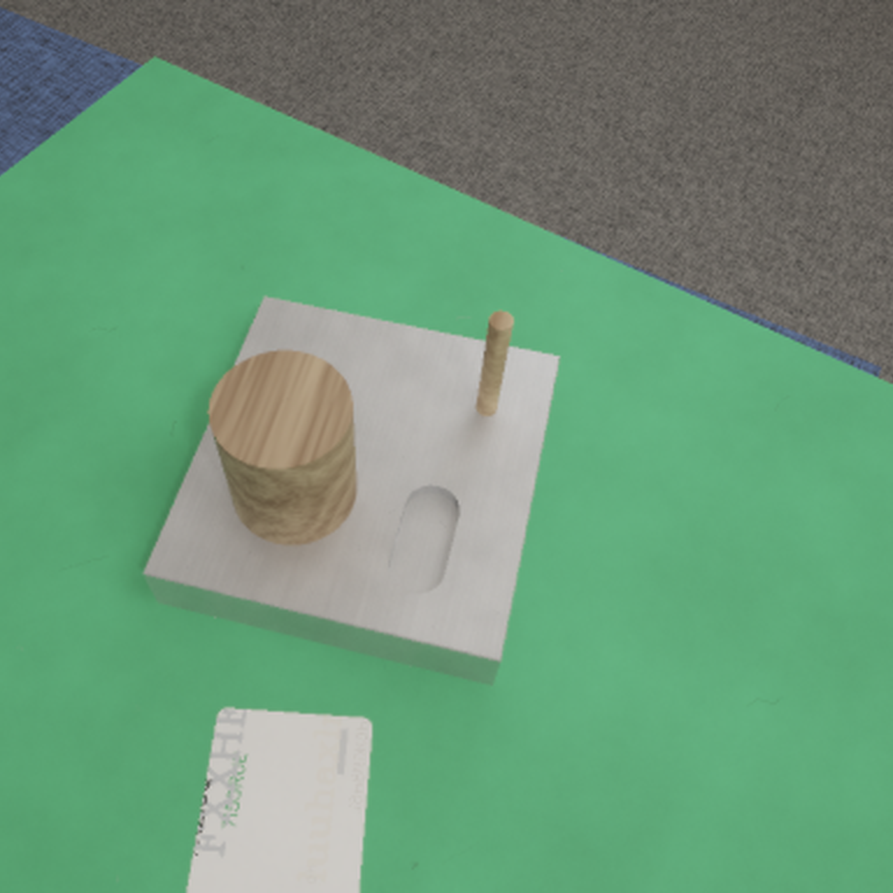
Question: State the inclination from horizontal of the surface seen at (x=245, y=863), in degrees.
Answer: 0

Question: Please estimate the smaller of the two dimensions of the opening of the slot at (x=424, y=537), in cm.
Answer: 2.0

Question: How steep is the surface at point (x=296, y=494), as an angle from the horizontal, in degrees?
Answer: 90

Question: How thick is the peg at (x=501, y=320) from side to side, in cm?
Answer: 0.8

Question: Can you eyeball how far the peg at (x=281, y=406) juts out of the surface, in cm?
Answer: 5.3

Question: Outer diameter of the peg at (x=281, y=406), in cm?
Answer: 4.6

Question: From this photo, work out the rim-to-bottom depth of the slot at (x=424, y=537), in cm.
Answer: 0.5

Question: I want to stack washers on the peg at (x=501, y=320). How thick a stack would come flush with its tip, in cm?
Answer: 5.3

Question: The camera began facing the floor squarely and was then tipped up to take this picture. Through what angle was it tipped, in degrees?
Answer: 32

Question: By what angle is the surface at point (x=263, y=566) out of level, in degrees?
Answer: 0

